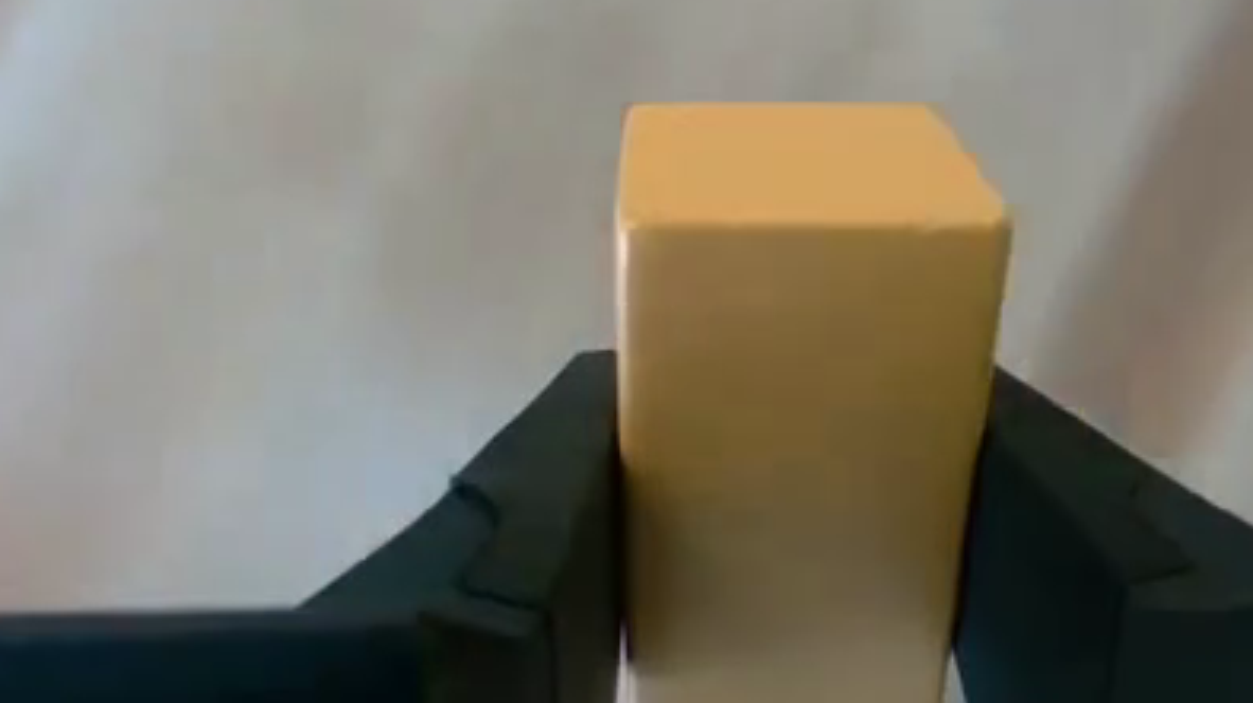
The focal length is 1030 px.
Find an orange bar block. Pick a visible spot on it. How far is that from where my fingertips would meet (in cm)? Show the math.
Where the fingertips would meet: pixel (773, 406), depth ~ 11.0 cm
Orange bar block: pixel (815, 221), depth ~ 7.7 cm
Ahead = object depth - fingertip depth = 7.7 - 11.0 = -3.3 cm
Right of the fingertips ~ 0.0 cm
Down from the fingertips ~ -1.9 cm
Total distance = sqrt(ahead**2 + right**2 + down**2) = sqrt((-3.3)**2 + 0.0**2 + (-1.9)**2) = 3.8 cm
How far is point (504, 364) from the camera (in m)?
0.21
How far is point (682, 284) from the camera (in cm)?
7.8
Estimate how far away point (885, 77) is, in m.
0.21
